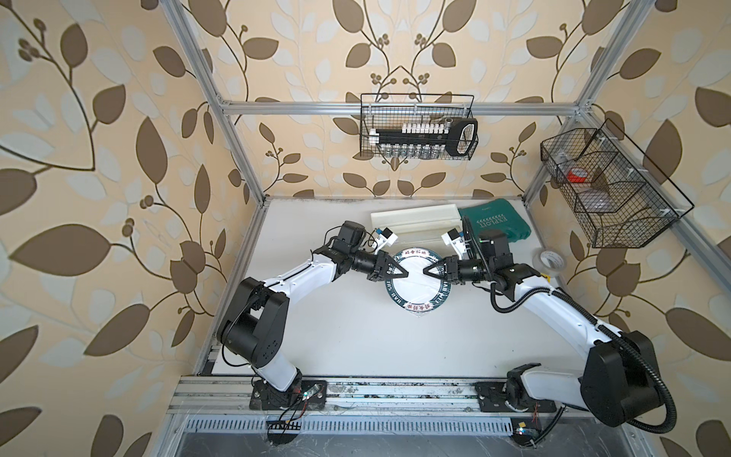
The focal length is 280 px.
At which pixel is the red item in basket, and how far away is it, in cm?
(578, 175), 82.4 cm
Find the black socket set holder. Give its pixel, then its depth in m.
(458, 137), 0.856 m
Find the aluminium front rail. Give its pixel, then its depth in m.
(187, 397), 0.767 m
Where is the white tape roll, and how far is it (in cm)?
(547, 261), 102.4 cm
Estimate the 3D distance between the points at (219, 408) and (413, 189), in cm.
100.0
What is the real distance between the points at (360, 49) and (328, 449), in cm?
106.7
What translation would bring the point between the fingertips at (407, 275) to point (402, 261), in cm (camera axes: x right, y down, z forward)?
-1.3, -3.9, 1.1
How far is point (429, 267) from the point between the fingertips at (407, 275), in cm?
6.4
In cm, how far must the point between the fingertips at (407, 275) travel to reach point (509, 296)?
26.3
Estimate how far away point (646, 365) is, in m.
0.391
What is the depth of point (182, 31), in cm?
75.9
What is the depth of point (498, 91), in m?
0.905
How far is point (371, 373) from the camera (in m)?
0.796
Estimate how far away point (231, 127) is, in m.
1.002
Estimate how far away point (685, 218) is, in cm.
60.6
